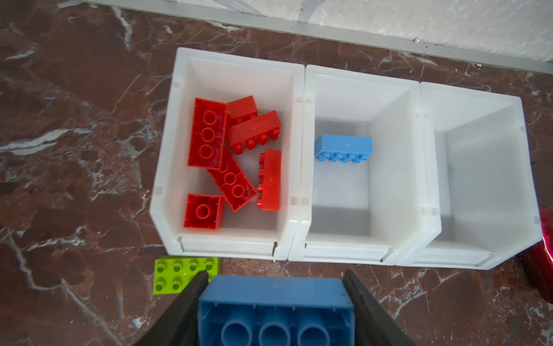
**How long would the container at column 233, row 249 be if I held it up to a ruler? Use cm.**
18.4 centimetres.

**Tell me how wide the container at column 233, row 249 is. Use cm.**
11.9 centimetres.

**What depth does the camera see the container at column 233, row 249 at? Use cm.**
19.4 centimetres.

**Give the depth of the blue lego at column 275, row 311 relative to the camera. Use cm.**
7.8 centimetres.

